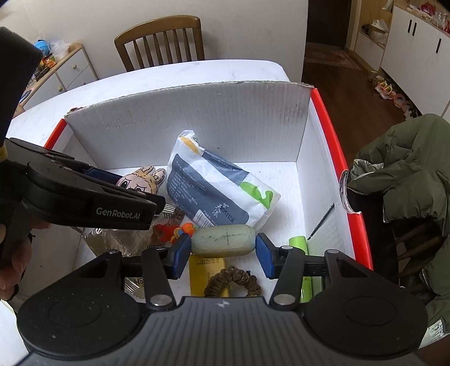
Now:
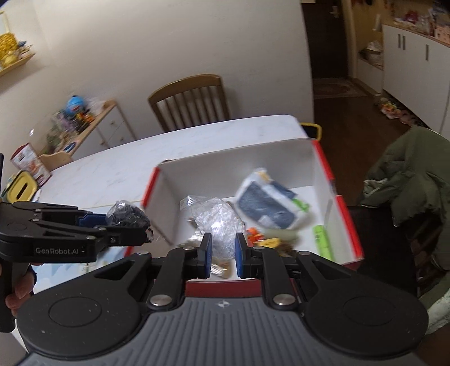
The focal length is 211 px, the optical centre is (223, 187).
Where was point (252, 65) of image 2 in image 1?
[239, 12]
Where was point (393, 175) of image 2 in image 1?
[394, 162]
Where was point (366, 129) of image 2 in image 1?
[356, 103]
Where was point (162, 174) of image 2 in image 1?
[70, 128]
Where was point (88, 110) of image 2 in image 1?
[50, 54]
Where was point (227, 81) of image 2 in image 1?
[207, 26]
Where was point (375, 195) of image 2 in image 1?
[366, 180]
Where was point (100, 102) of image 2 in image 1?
[65, 46]
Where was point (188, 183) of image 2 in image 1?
[107, 141]
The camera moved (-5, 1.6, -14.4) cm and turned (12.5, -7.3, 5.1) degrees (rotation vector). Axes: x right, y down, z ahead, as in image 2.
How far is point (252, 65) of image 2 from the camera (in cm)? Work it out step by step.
In image 1: (239, 12)
Lens distortion: too large to triangulate
Estimated depth ~ 109.3 cm
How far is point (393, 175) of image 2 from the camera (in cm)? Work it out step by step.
In image 1: (394, 162)
Lens distortion: too large to triangulate
Estimated depth ~ 50.4 cm
